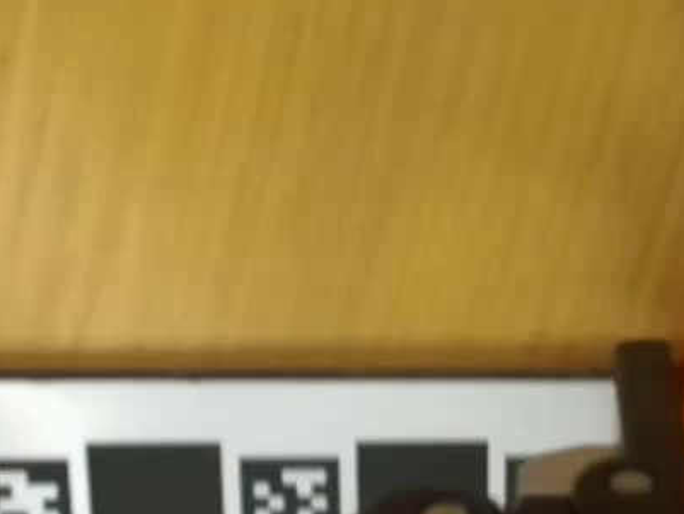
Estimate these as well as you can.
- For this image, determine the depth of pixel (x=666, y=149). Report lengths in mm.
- Roughly 178 mm.
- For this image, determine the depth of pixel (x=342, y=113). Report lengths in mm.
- Roughly 182 mm.
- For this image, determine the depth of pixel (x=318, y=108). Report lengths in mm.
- Roughly 182 mm.
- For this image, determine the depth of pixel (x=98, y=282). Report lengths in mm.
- Roughly 194 mm.
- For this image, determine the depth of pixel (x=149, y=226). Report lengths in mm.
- Roughly 191 mm.
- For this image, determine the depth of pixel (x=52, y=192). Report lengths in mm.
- Roughly 191 mm.
